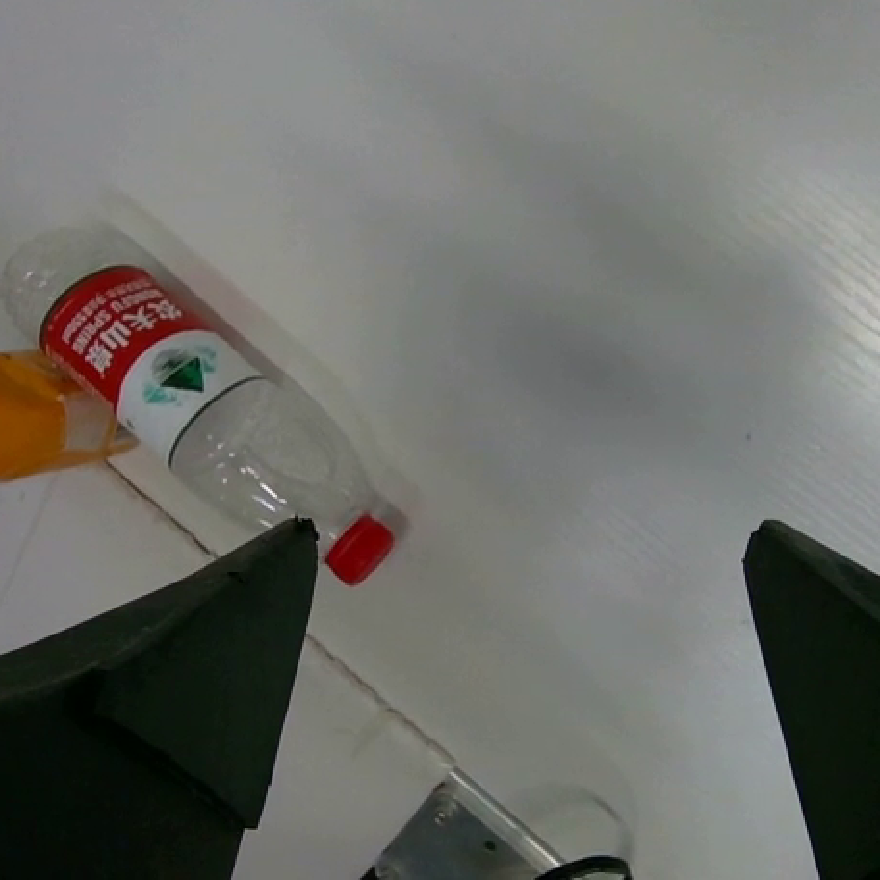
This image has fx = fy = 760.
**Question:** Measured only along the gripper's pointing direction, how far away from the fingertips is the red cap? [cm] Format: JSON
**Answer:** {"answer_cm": 10.8}

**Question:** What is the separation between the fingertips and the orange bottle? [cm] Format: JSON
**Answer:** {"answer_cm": 31.6}

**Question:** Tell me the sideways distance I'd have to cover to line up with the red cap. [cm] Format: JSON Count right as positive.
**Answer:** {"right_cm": -7.9}

